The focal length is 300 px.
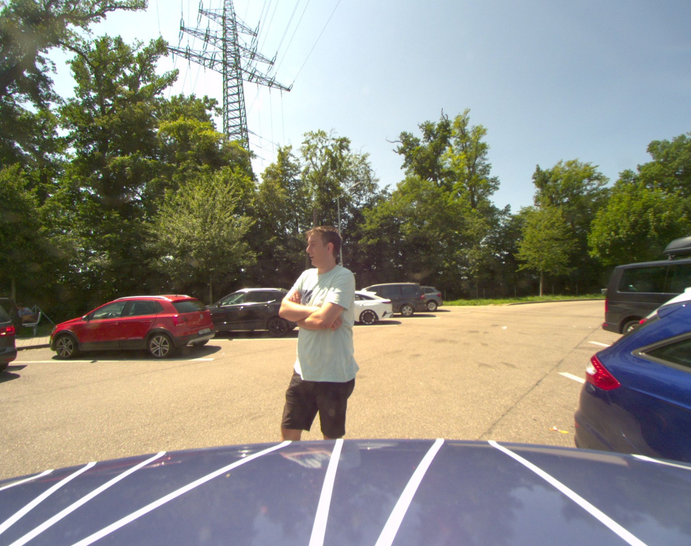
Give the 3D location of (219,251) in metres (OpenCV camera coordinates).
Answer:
(-6.95, -1.14, 16.39)

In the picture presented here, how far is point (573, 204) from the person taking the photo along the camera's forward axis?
38.3 meters

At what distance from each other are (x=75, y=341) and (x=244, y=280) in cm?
1595

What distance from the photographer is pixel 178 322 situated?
6.83 metres

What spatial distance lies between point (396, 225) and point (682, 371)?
31414 millimetres

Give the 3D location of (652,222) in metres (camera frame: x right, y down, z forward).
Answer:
(24.14, -3.92, 24.02)

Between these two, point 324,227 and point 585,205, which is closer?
point 324,227

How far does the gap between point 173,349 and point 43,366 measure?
11.1 feet

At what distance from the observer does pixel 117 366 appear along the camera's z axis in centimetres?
669

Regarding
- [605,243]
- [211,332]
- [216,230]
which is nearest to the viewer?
[211,332]

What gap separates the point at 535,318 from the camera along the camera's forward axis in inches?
533

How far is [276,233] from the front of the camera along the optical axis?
84.3 feet

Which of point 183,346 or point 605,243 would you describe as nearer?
point 183,346

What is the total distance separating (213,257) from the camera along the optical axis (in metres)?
15.5

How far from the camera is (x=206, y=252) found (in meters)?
15.3

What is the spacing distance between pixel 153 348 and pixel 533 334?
10.7 m

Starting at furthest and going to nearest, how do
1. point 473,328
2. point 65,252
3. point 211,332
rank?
1. point 65,252
2. point 473,328
3. point 211,332

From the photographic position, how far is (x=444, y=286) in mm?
29927

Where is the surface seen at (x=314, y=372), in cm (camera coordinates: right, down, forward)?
(-19, 61, 176)

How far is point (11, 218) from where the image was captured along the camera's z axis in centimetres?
1181

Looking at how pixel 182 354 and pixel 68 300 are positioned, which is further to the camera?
pixel 68 300

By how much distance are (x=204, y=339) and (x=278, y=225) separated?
61.0ft

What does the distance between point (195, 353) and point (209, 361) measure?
1092mm
